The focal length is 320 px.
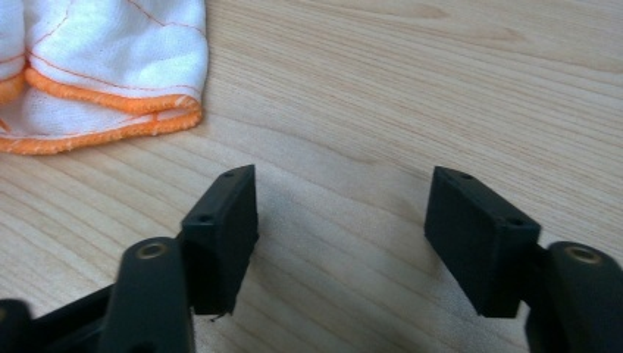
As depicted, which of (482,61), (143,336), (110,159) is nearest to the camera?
(143,336)

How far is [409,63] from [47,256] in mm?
156

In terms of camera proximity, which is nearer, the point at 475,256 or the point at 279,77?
the point at 475,256

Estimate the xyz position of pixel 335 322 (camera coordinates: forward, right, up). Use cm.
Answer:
(9.5, 0.8, -4.3)

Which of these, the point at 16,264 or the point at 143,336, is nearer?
the point at 143,336

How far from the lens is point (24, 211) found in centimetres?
11.2

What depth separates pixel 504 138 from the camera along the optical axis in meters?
0.124

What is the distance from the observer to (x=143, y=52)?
0.128 metres

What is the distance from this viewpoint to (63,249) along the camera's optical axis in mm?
105

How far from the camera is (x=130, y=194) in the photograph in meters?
0.114

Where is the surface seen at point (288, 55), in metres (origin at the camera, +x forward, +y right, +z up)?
(0.145, -0.010, 0.056)

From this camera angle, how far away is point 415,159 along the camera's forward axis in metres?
0.120

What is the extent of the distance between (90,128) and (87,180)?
22mm

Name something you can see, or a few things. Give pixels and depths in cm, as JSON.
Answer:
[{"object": "cloth", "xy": [103, 66], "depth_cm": 12.1}]

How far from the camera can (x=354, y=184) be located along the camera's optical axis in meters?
0.115

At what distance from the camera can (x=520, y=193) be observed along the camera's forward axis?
0.113 m

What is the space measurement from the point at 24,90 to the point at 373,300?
147 mm

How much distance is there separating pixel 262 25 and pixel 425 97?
0.084 meters
